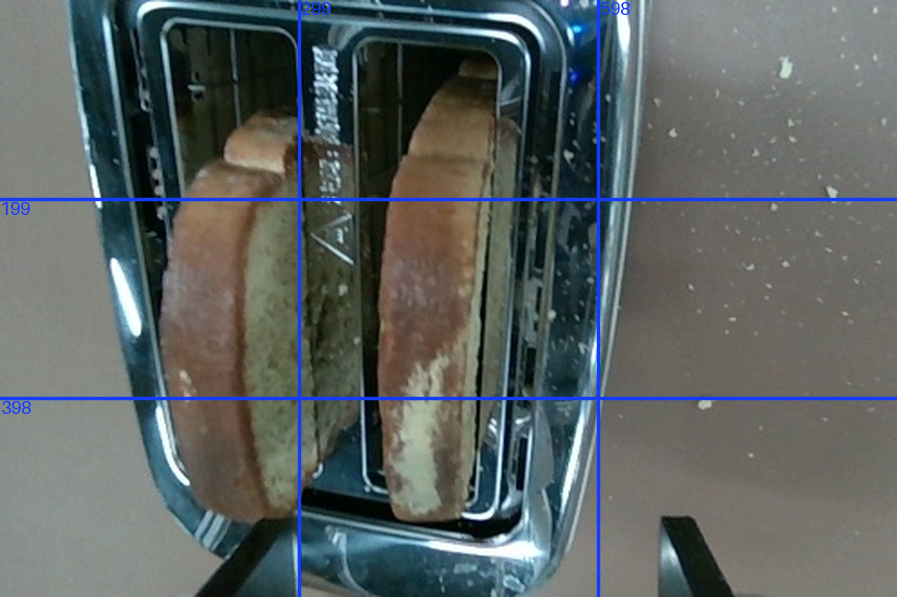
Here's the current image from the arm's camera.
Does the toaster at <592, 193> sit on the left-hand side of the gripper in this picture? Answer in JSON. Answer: {"value": false}
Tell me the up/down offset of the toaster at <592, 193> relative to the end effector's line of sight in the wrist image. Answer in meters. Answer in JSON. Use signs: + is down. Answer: {"down_m": -0.081}
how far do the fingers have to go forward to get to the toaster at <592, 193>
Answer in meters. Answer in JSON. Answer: {"value_m": 0.016}
